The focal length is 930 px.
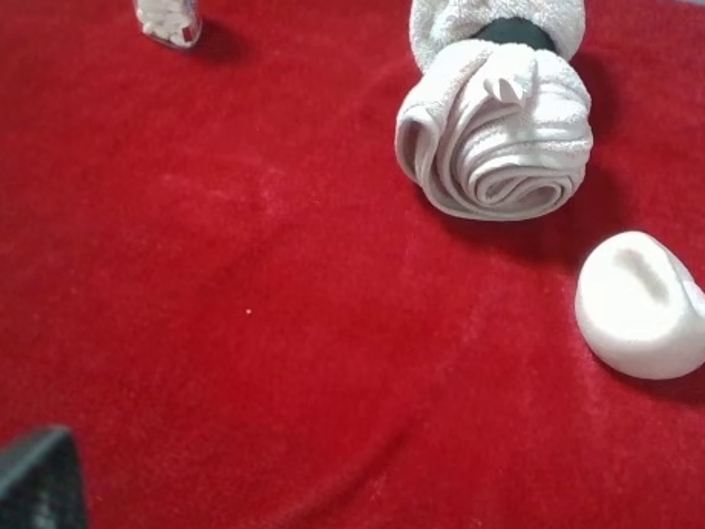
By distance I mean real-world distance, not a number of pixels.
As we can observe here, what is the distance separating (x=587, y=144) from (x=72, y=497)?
0.387m

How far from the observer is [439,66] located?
47.5cm

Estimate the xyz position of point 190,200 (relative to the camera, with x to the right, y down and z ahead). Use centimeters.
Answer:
(-8.9, -3.6, 52.3)

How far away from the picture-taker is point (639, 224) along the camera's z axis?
19.63 inches

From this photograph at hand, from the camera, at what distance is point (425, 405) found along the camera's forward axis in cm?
43.4

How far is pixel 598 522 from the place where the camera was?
0.395 m

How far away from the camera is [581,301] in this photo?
44.2 cm

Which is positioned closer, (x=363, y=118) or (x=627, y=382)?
(x=627, y=382)

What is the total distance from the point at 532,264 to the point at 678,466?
12.7cm

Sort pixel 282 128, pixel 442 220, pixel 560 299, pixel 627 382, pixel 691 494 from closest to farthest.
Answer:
pixel 691 494 → pixel 627 382 → pixel 560 299 → pixel 442 220 → pixel 282 128

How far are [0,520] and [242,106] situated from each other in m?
0.496

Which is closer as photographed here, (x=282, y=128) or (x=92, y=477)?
(x=92, y=477)

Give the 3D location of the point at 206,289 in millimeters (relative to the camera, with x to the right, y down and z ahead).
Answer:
(-75, 12, 483)

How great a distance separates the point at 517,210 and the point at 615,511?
16.2cm

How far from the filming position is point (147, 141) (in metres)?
0.554

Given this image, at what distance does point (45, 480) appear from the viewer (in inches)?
4.00

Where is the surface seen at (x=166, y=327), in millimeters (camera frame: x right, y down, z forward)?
(-92, 31, 469)

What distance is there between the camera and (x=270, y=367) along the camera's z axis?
1.482ft

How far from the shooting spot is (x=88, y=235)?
510 mm

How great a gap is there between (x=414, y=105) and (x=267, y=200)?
110 millimetres

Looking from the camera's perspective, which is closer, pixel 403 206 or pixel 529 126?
pixel 529 126

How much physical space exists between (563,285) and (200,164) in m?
0.217

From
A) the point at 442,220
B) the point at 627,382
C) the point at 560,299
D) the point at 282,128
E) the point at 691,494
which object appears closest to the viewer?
the point at 691,494
